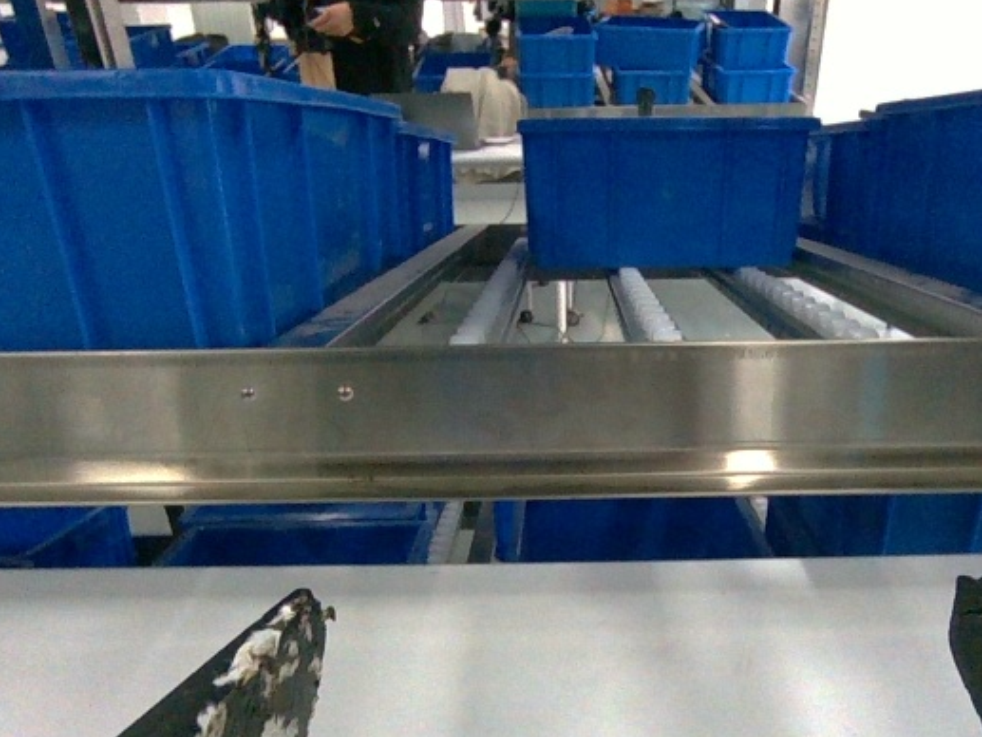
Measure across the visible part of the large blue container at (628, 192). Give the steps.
Real size ≈ 31.9 cm
Endpoints: (527, 194), (801, 191)
Size in pixels = √((801 − 527)² + (194 − 191)²) = 274 px
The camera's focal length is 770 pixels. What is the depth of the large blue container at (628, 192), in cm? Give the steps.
Distance from the camera = focal length × real size / size in pixels = 770 × 31.9 / 274 = 89.6 cm
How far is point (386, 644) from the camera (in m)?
0.478
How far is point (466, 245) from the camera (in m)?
1.001
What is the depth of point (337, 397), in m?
0.443
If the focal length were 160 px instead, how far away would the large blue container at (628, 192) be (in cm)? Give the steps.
Distance from the camera = focal length × real size / size in pixels = 160 × 31.9 / 274 = 18.6 cm
